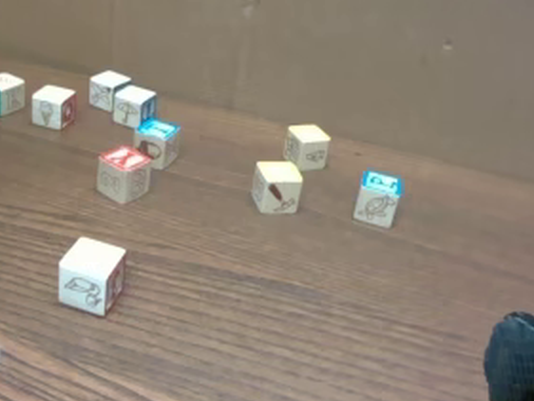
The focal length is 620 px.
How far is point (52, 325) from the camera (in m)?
0.350
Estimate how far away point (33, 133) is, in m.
0.559
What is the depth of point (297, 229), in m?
0.466
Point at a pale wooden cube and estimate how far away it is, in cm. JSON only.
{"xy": [92, 263], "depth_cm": 35.8}
